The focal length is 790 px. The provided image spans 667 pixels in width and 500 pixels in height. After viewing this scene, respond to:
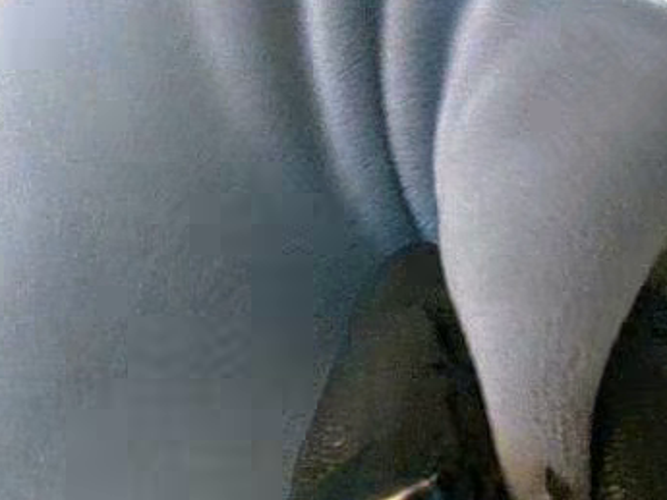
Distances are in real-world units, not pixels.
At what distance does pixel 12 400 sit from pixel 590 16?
75 mm

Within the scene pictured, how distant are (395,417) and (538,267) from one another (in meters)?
0.016

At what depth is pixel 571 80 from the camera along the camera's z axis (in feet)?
0.206

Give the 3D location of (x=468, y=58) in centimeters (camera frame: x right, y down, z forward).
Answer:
(1.3, -1.8, 7.3)

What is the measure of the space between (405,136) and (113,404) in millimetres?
45

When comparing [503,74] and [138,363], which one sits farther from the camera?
[138,363]

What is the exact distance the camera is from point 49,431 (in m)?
0.095

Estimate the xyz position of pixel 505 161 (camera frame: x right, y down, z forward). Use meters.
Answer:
(0.014, -0.007, 0.065)

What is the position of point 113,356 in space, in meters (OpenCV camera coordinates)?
(-0.025, 0.012, 0.096)

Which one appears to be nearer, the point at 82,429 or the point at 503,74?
the point at 503,74

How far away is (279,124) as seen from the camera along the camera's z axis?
3.72 inches

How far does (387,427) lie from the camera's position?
0.200ft

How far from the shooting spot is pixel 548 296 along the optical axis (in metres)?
0.062

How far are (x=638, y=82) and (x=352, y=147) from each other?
0.124 ft

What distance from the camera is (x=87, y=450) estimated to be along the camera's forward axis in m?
0.094

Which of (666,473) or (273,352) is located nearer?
(666,473)

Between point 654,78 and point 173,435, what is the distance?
2.56 inches

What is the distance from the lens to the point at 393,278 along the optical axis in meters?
0.076

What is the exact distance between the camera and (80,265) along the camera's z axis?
0.318ft

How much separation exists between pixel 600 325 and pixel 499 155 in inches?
0.64

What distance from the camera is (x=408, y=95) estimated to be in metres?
0.083
